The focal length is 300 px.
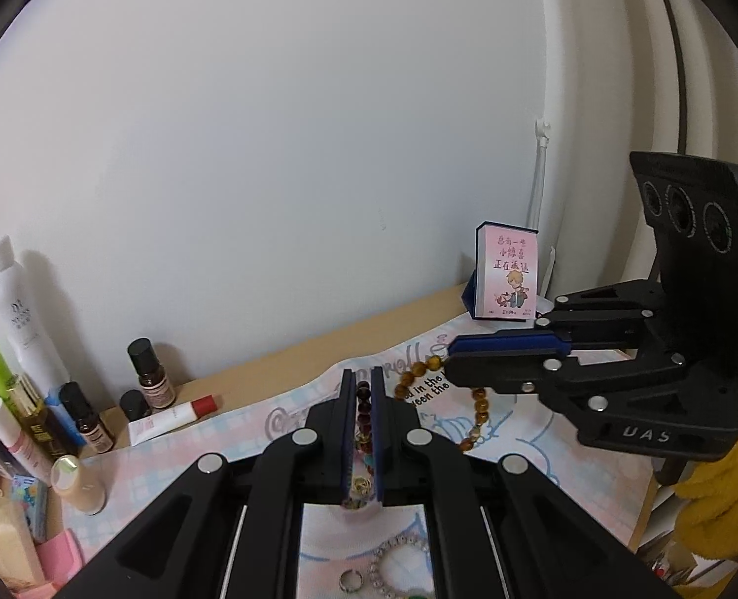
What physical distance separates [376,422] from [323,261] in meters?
0.332

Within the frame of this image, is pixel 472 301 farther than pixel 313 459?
Yes

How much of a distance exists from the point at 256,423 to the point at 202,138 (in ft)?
0.977

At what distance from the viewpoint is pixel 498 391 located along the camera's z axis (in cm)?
11.5

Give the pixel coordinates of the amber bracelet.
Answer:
[478,409]

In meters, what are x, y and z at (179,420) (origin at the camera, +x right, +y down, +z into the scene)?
(-0.198, 0.125, 0.254)

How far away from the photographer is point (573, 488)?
20.9 cm

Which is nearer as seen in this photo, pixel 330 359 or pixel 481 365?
pixel 481 365

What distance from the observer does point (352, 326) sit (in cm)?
44.9

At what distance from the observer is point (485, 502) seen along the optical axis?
6.0 cm

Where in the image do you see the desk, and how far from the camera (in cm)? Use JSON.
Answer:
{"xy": [283, 370], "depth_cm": 35.7}

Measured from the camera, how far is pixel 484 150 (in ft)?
1.673

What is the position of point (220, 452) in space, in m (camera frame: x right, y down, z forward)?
(-0.143, 0.146, 0.240)

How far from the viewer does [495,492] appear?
0.060 meters

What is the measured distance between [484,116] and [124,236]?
60.1 centimetres

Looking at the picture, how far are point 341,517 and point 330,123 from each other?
1.345 ft

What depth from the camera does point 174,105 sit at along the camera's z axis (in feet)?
0.672

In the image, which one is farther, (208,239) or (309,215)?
(309,215)

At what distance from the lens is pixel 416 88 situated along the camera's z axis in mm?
366
